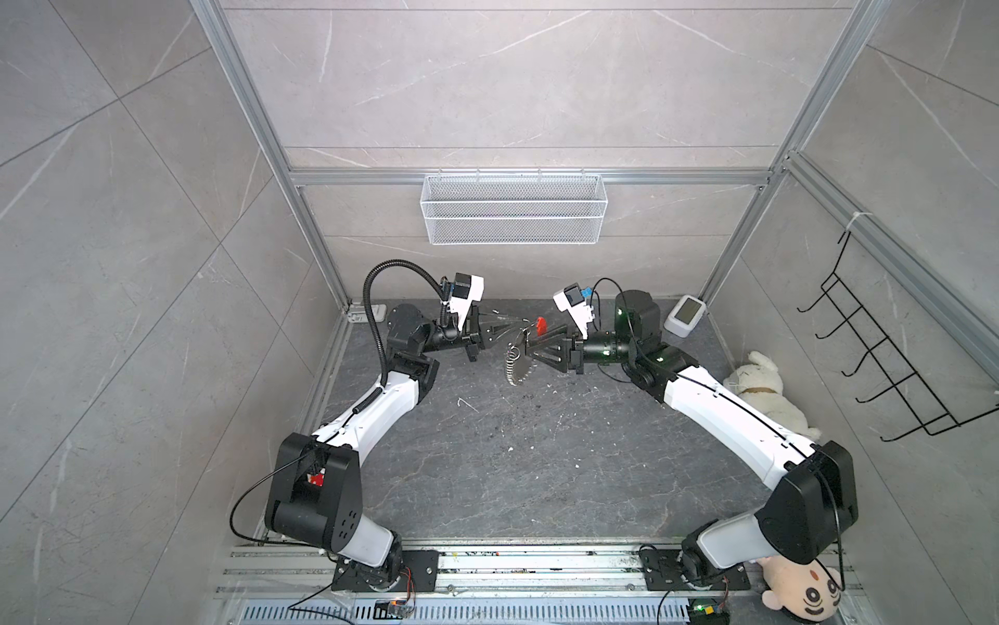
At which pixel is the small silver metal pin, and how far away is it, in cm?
(460, 399), 100.2 cm
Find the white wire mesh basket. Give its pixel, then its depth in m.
(453, 213), 0.963 m
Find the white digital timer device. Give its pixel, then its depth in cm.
(681, 321), 112.7 cm
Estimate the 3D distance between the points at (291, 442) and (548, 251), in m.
0.87
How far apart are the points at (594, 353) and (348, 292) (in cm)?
91.6
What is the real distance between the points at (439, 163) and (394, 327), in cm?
52.5
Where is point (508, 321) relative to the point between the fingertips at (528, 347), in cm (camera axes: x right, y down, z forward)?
-3.7, -4.7, -4.7
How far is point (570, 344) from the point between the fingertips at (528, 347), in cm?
9.2
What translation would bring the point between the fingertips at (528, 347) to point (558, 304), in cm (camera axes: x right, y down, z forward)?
4.9, -7.6, -5.2
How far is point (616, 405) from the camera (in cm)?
99.4
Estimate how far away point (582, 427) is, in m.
0.95
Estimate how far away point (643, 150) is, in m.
0.91
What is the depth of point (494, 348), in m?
0.68
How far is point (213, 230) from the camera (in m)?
0.72
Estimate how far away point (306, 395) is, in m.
1.06
